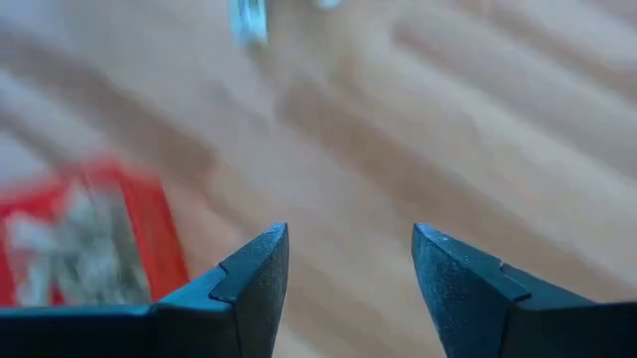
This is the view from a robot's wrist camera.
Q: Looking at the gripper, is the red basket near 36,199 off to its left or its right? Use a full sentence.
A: The lateral correction needed for the red basket near 36,199 is to the left.
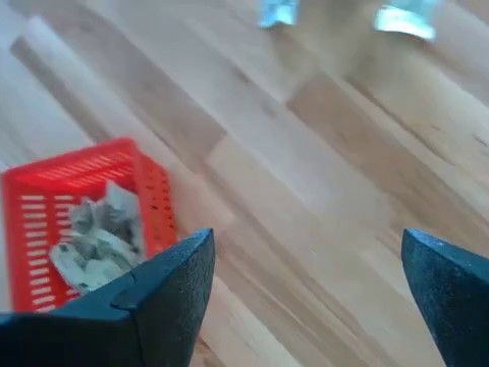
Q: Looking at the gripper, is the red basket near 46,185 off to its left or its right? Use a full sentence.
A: The lateral correction needed for the red basket near 46,185 is to the left.
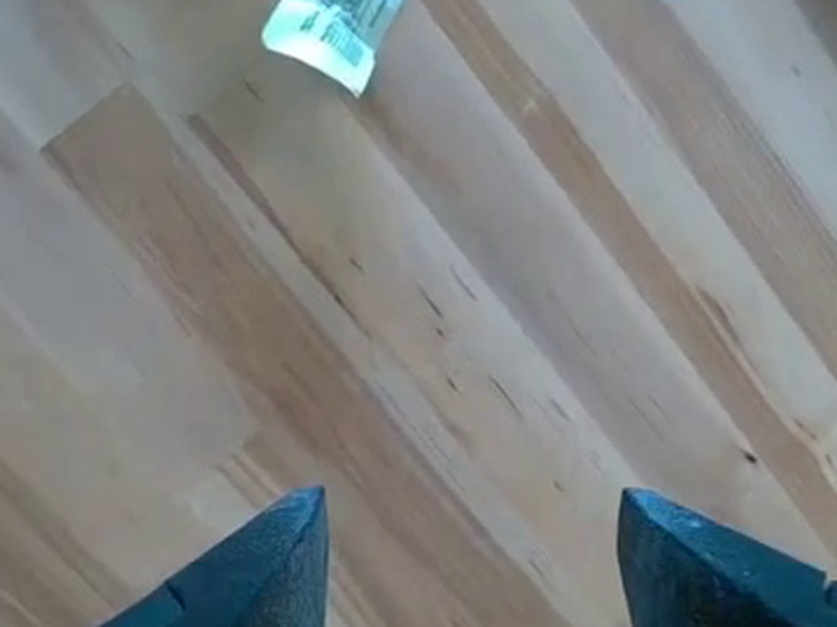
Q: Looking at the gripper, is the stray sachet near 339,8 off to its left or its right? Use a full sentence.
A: The lateral correction needed for the stray sachet near 339,8 is to the left.
